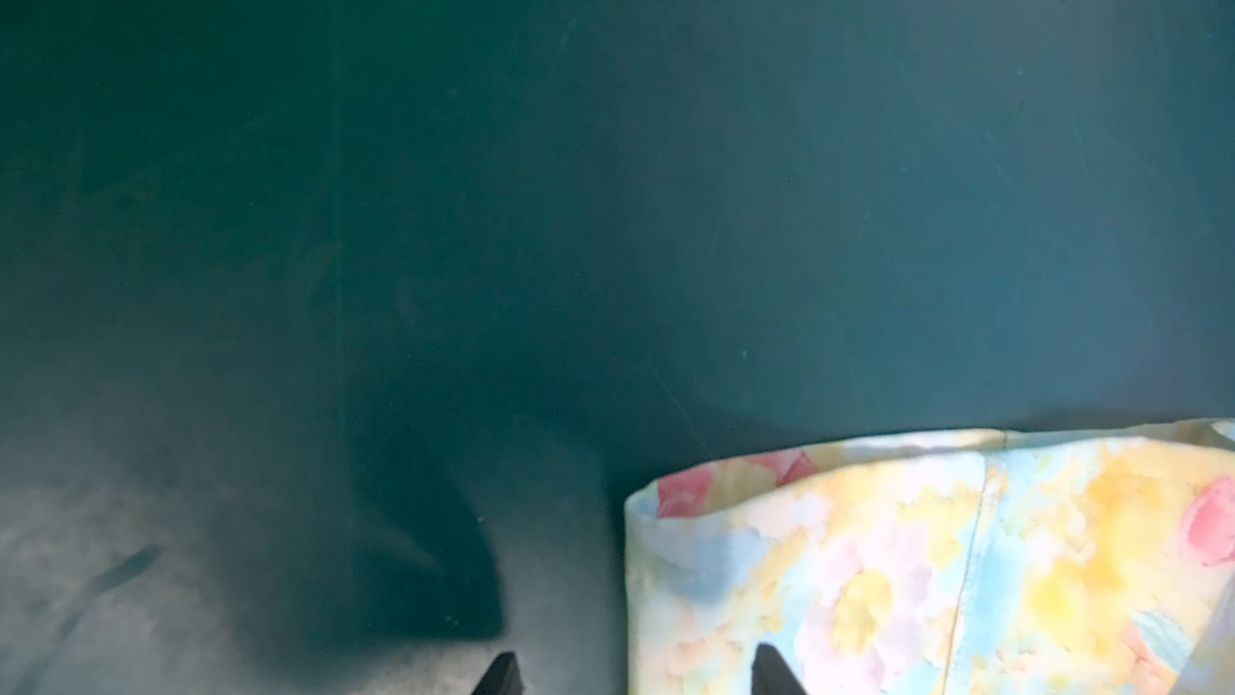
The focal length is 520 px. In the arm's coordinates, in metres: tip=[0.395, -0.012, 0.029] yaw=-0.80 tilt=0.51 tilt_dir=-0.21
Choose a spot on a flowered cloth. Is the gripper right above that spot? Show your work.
Flowered cloth: pixel (1058, 610)
Going straight down, the gripper lands at: (592, 597)
Offset right in the picture ~ 0.170 m
Offset up in the picture ~ -0.048 m
Picture right, in the arm's axes = (cos(yaw), sin(yaw)) = (cos(-0.80), sin(-0.80)) = (0.697, -0.717)
Picture up, in the arm's axes = (-sin(yaw), cos(yaw)) = (0.717, 0.697)
Move = offset right * picture right + offset up * picture up = 0.170 * (0.697, -0.717) + (-0.048) * (0.717, 0.697) = (0.084, -0.155) m
New position = tip + move = (0.395, -0.012) + (0.084, -0.155) = (0.479, -0.167) m
Distance to move = sqrt(0.084**2 + (-0.155)**2) = 0.176 m
Lined up (within 0.02 m)? 0.176 >= 0.02, so no
